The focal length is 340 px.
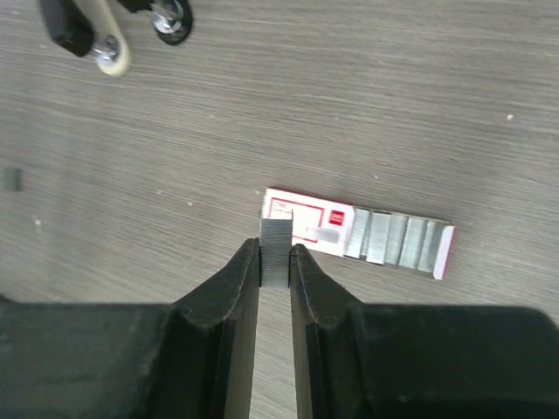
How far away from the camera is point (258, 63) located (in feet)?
0.895

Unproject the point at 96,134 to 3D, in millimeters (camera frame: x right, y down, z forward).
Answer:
(-181, -73, 334)

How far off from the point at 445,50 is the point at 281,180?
0.477ft

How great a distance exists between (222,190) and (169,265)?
8.8 cm

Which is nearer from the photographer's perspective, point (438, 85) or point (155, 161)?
point (438, 85)

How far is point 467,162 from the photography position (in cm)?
22.7

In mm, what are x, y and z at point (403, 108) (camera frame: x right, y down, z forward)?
(86, -70, 239)

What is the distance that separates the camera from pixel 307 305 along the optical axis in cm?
8.0

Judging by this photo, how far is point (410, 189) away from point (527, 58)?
106 mm

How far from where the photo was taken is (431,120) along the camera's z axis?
0.233 meters

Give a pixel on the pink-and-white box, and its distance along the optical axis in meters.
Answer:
(301,214), 0.256 meters

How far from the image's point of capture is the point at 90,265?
1.138 feet

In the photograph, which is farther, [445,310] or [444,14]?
[444,14]

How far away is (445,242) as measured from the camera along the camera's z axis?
0.753 feet

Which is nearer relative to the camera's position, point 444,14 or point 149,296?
point 444,14

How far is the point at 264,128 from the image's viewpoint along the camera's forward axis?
274mm

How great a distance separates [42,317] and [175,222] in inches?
11.16

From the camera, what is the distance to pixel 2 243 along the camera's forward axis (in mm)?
391
